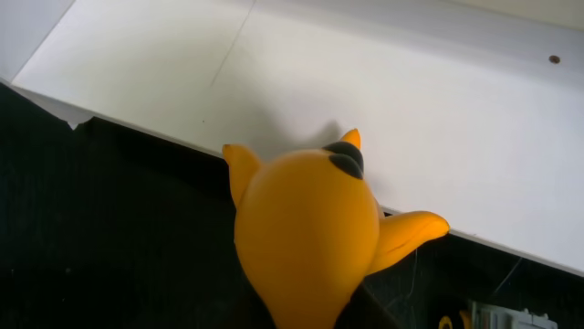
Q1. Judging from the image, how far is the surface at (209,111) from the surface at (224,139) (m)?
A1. 0.028 metres

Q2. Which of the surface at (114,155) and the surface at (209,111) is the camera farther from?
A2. the surface at (114,155)

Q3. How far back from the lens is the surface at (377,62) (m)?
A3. 0.242 metres

